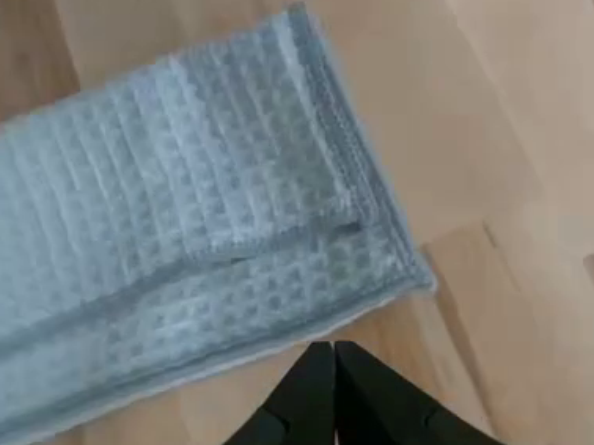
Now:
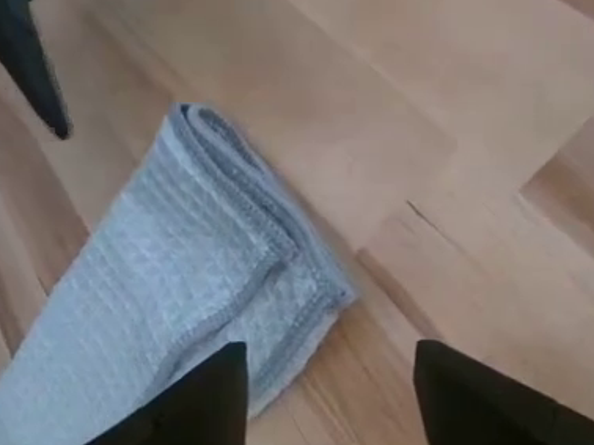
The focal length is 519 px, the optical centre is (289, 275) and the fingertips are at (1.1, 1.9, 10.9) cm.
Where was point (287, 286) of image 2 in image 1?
[354, 250]
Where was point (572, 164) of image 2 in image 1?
out of view
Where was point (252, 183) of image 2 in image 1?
[355, 132]
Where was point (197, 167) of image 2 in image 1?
[308, 86]
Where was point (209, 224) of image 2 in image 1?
[282, 147]
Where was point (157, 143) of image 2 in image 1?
[260, 34]
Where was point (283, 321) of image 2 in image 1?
[341, 283]
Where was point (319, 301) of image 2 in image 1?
[401, 280]
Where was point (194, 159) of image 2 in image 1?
[307, 76]
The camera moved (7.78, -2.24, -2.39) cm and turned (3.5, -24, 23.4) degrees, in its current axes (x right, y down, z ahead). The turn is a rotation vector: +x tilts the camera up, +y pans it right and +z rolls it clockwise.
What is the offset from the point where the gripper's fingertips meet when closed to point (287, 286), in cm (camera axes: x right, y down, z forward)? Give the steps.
Match in image 1: (354, 250)
Lens distortion: small
Corrected for the turn = (354, 250) rotated by (-3.5, 24, -23.4) degrees = (583, 204)
Shift in x = 583 - 287 = 296 px
Pixels from centre = 583 - 289 = 294 px
Depth = (focal length · move right - pixels from centre · move ahead) / shift = (519 · 7.78 - 294 · (-2.39)) / 296 = (4037.82 - (-702.66)) / 296 = 4740.48 / 296 = 16.0 cm
Right of the camera = (x - centre x) · depth / focal length = (287 - 289) · 16.0 / 519 = -0.1 cm
Down from the camera = (y - centre y) · depth / focal length = (286 - 275) · 16.0 / 519 = 0.3 cm
Offset = (right, down, depth) - fingertips = (-0.1, 0.3, 16.0) - (1.1, 1.9, 10.9) = (-1.2, -1.6, 5.1) cm
Between the fingers? no
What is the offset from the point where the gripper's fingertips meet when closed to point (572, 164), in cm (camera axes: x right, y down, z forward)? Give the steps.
Match in image 1: out of view, so can't triangulate
Depth ≈ 12.8 cm
Right of the camera = (x - centre x) · depth / focal length = (572 - 289) · 12.8 / 519 = 7.0 cm
Down from the camera = (y - centre y) · depth / focal length = (164 - 275) · 12.8 / 519 = -2.7 cm
Offset = (right, down, depth) - fingertips = (7.0, -2.7, 12.8) - (1.1, 1.9, 10.9) = (5.9, -4.6, 1.9) cm
Between the fingers? no
